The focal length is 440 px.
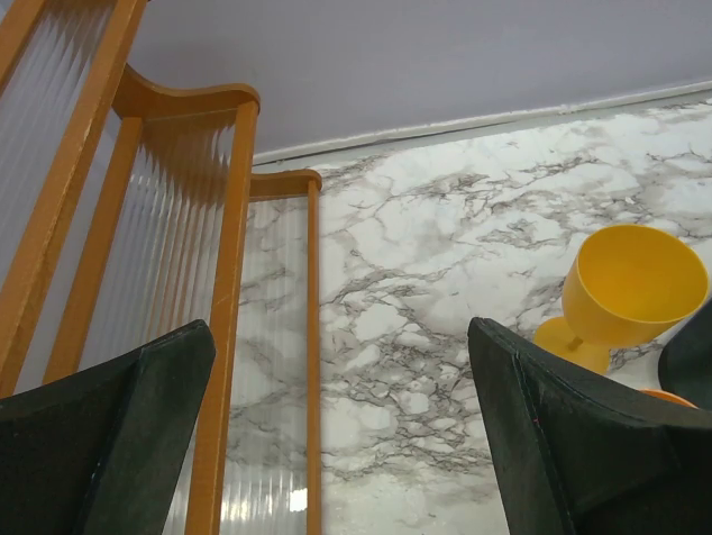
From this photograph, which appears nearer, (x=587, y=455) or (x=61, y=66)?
(x=587, y=455)

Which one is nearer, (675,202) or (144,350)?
(144,350)

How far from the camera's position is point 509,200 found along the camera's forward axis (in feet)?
1.80

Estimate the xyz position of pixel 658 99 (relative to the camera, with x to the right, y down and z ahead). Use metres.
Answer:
(0.422, -0.234, 0.605)

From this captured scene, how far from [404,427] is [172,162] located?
392 mm

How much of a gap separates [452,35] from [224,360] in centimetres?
45.5

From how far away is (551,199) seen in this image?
54.3 centimetres

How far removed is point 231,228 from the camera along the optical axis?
0.38 metres

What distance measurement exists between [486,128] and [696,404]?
0.41 meters

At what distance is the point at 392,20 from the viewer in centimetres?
50.5

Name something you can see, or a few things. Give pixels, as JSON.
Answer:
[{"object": "yellow glass", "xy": [628, 292]}]

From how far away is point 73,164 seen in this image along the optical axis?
0.801ft

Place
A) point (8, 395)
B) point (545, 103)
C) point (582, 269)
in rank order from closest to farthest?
point (8, 395)
point (582, 269)
point (545, 103)

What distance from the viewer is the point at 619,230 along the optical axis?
0.33 meters

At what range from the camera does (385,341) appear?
47.7 centimetres

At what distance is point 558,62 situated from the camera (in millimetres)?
571

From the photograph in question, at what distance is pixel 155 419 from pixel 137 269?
421 millimetres

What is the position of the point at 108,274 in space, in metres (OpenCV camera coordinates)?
(-0.238, 0.007, 0.423)
